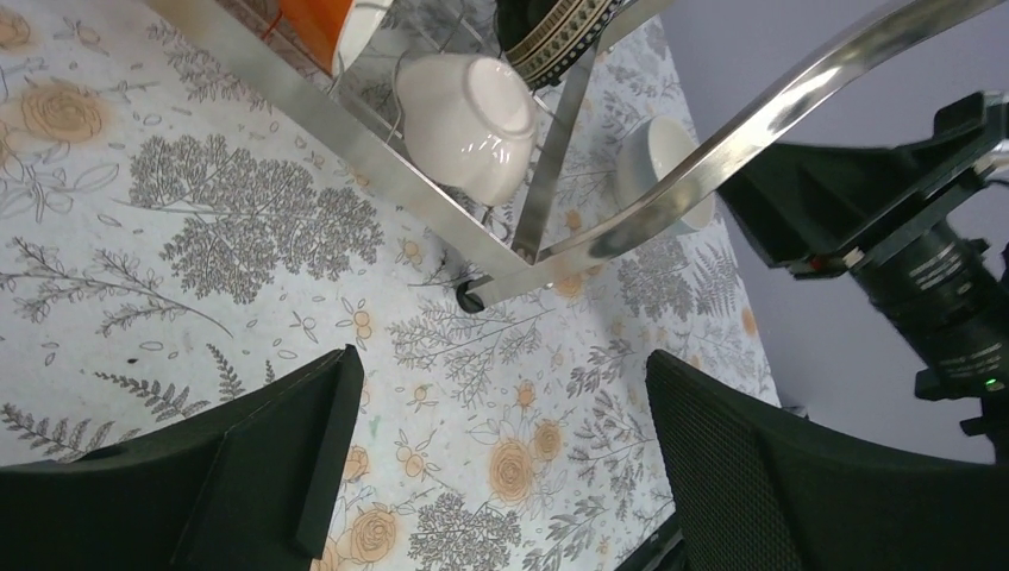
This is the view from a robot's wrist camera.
Compared to 4 cm, is the glossy white bowl located at x=464, y=95 wider? Yes
how far apart the small white bowl located at x=660, y=143 and the glossy white bowl located at x=464, y=95
I need it in centimetres. 29.1 cm
